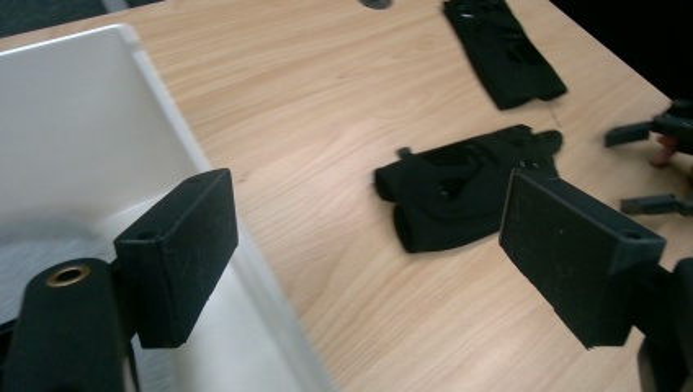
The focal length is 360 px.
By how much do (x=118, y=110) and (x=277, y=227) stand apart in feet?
0.456

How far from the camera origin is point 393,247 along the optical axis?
0.985 ft

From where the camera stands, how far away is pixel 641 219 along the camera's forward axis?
362 millimetres

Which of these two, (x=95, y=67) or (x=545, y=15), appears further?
(x=545, y=15)

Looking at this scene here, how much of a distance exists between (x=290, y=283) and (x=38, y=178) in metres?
0.169

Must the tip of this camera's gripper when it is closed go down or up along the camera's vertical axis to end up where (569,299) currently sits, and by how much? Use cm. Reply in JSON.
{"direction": "down", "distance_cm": 2.1}

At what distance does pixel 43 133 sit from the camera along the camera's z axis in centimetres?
18.4

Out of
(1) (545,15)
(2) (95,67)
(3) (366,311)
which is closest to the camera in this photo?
(2) (95,67)

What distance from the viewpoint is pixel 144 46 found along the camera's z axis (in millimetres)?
358

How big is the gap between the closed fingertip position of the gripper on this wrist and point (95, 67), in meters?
0.158

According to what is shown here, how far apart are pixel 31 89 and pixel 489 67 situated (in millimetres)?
408

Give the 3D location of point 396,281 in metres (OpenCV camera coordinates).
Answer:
(0.040, 0.069, 0.287)

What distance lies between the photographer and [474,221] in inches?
12.31

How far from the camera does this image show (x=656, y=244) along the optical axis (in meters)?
0.064

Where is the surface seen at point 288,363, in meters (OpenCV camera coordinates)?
(-0.040, 0.115, 0.244)

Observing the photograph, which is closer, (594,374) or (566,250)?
(566,250)

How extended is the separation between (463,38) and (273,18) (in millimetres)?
231

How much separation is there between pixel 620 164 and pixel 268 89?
0.392 metres

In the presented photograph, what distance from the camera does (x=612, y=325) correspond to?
0.232 ft

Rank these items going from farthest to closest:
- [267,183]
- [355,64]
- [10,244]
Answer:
[355,64] > [267,183] > [10,244]

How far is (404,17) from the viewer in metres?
0.448

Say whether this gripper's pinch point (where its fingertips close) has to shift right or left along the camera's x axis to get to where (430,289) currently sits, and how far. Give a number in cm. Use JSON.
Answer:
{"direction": "right", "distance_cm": 5.8}

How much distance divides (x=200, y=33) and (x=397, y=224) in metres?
0.291

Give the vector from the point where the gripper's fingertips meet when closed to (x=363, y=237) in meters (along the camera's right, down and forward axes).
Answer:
(0.004, 0.033, 0.188)

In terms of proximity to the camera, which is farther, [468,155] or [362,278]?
[468,155]

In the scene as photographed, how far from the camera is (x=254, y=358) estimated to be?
24.2 cm

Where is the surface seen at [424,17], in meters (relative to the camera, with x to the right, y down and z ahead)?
(0.100, -0.231, 0.455)
